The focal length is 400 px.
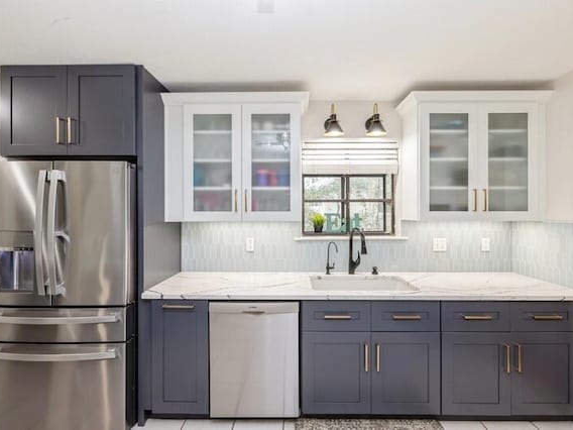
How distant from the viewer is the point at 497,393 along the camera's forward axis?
8.36 feet

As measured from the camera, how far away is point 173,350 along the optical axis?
8.63 feet

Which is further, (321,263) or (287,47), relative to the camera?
(321,263)

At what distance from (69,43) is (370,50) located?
5.75ft

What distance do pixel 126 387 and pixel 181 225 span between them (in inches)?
52.1

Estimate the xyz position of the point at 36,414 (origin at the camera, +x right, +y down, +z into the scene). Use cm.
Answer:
(-153, 122, 245)

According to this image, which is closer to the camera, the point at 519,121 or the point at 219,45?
the point at 219,45

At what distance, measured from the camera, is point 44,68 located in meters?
2.61

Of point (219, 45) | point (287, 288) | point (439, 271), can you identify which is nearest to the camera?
point (219, 45)

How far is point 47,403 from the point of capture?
96.4 inches

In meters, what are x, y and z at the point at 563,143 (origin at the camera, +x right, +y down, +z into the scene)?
(1.93, -0.49, 2.73)

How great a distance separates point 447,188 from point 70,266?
8.62 ft

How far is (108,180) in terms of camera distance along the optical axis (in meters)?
2.46

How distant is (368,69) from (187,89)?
1.39 m

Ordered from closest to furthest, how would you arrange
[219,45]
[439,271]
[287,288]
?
[219,45] < [287,288] < [439,271]

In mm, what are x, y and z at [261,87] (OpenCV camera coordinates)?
(-186, -967, 3011)

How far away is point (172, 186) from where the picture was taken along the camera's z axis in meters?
2.99

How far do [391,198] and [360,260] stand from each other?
0.63 metres

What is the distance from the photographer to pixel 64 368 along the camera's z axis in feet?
8.02

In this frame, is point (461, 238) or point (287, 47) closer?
point (287, 47)

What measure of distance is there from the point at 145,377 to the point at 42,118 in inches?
71.3

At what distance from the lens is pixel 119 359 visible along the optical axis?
2469 mm

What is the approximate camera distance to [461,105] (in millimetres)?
2902
